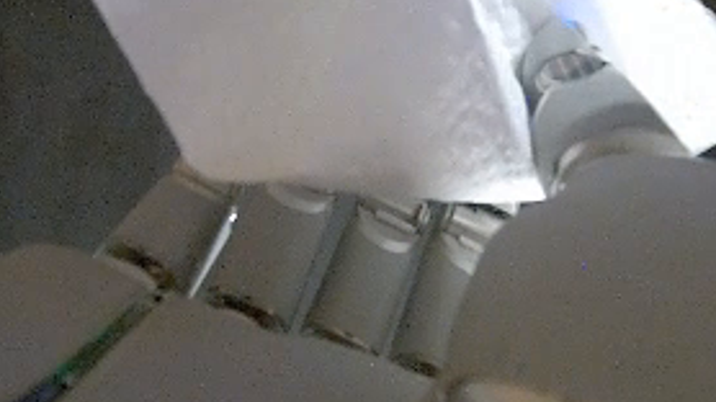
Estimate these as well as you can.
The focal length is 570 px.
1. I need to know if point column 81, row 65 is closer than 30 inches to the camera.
Yes
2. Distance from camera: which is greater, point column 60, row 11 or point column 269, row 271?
Point column 60, row 11
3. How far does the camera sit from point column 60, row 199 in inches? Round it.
Roughly 18 inches
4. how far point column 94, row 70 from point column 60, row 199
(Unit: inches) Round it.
Roughly 4 inches
